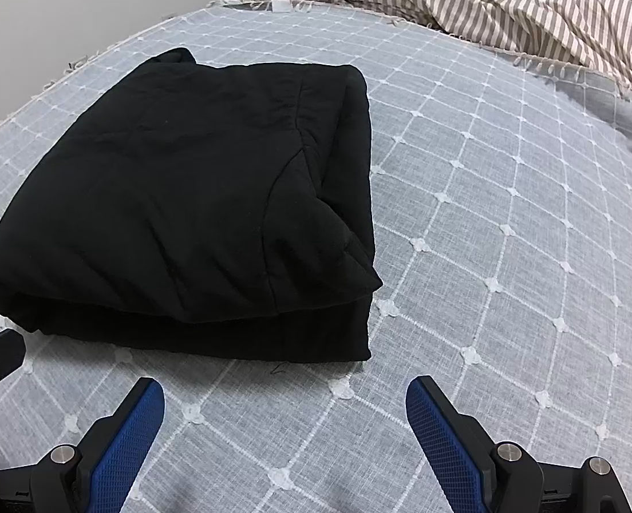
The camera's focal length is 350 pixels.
What's the distance from my viewpoint to the surface at 97,359 (cm)? A rough figure will do.

21

Camera-to-surface at 467,442 range (cm)? A rough figure will do.

7

which is deeper the surface at 340,104 or the surface at 517,346

surface at 340,104

What's the distance to the surface at 103,385 from the camera position (cm)? A rough figure will do.

20

From this vantage point, how far off is the surface at 177,329 (cm)? A rough figure will do.

21

The surface at 517,346 from the surface at 177,329, distance (cm)? A rough figure will do.

24

Tell me the distance from the viewpoint to the surface at 468,387. (in cm) A rough figure will do.

21

